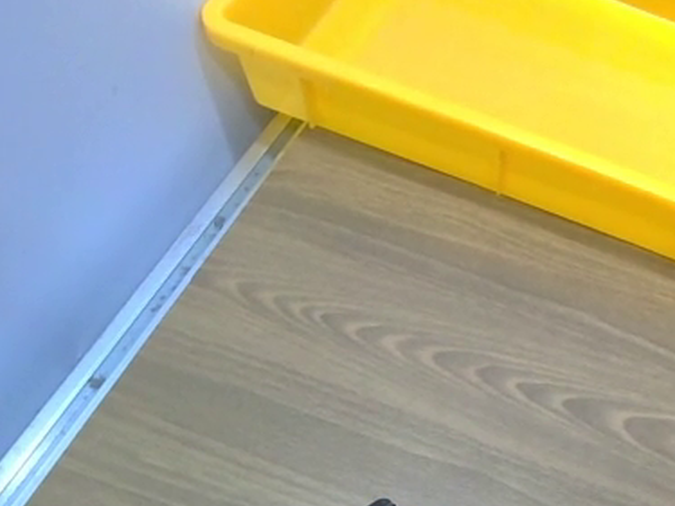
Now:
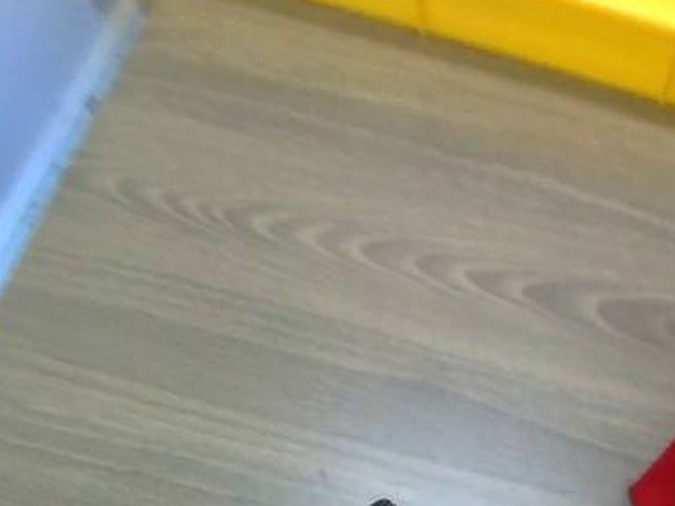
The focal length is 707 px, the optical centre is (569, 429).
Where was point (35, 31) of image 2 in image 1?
[189, 166]
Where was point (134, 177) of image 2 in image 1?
[252, 282]
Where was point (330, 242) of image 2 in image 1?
[407, 349]
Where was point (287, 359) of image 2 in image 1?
[362, 440]
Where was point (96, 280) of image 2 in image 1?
[210, 360]
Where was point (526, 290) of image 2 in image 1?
[565, 403]
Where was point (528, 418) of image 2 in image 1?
out of view
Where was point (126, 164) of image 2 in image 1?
[248, 272]
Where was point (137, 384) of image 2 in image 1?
[234, 449]
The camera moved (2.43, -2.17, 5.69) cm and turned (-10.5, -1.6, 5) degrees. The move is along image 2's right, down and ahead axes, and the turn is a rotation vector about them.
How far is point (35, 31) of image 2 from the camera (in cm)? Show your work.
Same point in image 1: (189, 166)
Lens distortion: too large to triangulate
Depth by eye ≈ 34.6 cm
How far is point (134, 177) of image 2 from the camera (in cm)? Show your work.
Same point in image 1: (252, 282)
Lens distortion: too large to triangulate
Depth by eye ≈ 32.4 cm
